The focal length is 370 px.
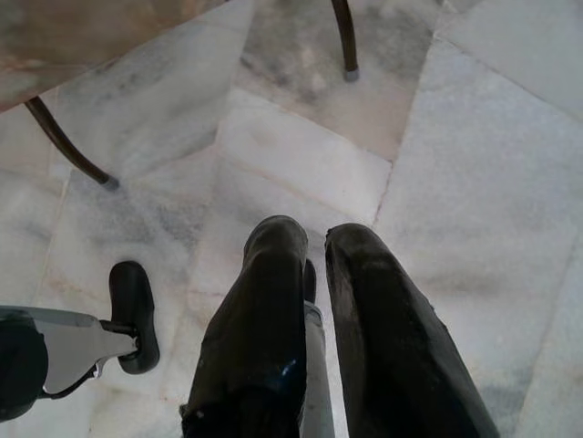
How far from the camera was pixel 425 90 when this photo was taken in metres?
0.632

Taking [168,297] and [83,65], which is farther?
[168,297]

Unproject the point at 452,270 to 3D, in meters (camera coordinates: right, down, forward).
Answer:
(0.279, 0.094, 0.625)

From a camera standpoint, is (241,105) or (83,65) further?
(241,105)

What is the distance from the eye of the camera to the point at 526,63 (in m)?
0.631

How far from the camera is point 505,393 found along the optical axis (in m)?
0.617

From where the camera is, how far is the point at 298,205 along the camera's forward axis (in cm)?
64.0

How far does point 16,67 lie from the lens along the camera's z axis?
0.369 m

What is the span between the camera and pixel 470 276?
2.044 ft

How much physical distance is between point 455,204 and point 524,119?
0.627ft

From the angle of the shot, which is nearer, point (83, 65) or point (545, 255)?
point (83, 65)

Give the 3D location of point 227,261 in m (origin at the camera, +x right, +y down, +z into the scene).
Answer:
(-0.108, 0.081, 0.645)

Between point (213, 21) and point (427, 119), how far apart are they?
16.30 inches

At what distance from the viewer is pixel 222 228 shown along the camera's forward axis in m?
0.647

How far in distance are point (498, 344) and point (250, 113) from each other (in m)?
0.581

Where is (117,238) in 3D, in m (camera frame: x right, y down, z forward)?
(-0.308, 0.042, 0.663)

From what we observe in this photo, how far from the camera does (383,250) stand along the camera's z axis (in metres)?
0.080

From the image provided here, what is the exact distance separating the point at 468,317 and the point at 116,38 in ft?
2.129

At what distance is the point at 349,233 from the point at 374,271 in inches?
0.84

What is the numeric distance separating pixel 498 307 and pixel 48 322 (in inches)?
25.65

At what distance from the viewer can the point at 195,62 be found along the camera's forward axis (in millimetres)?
653
